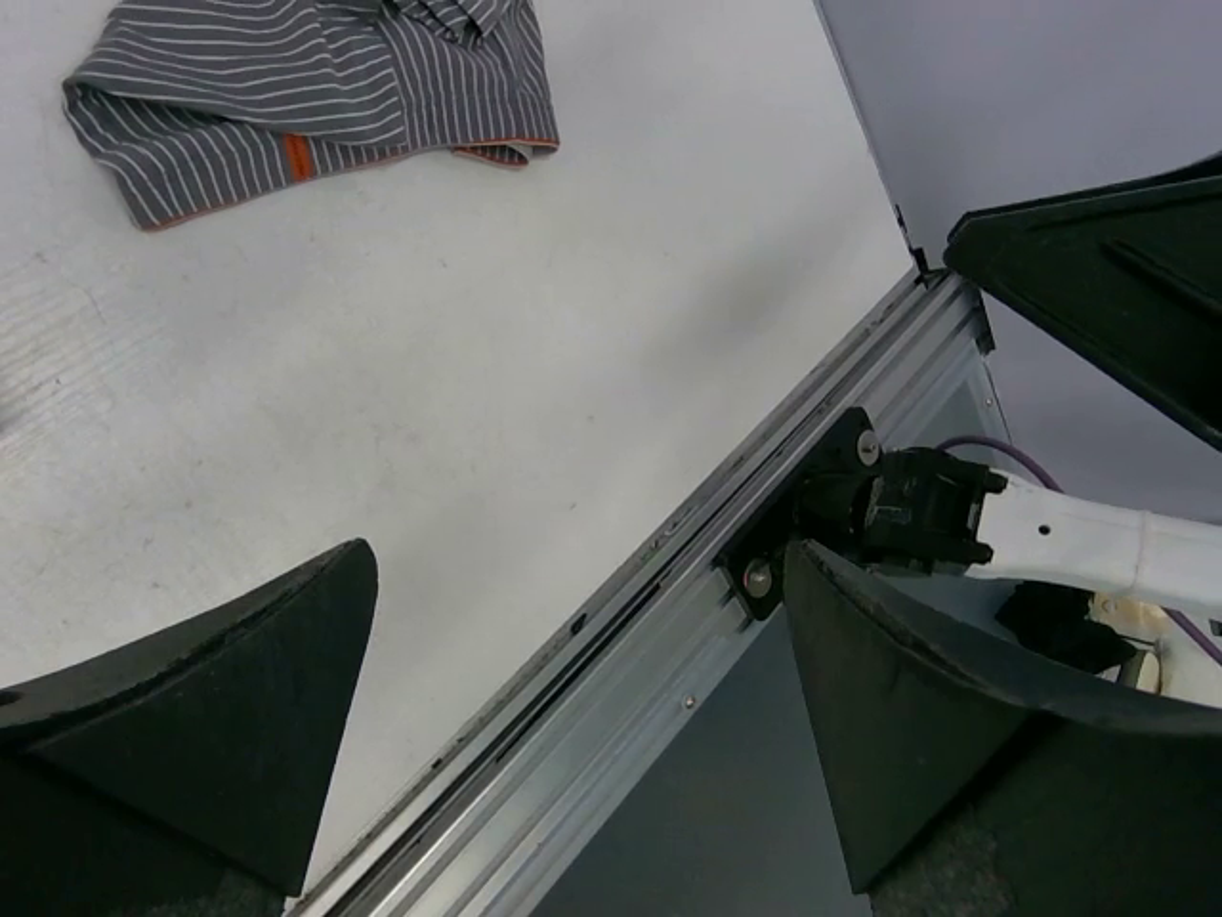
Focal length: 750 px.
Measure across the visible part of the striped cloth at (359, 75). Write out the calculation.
True size ~ 24.8 cm
Opposite edges: (74, 125), (540, 45)
Apparent size = sqrt((540 - 74)**2 + (125 - 45)**2) = 473 px
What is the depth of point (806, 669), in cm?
13.4
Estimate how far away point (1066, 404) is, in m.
0.734
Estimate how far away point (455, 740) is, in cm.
43.6
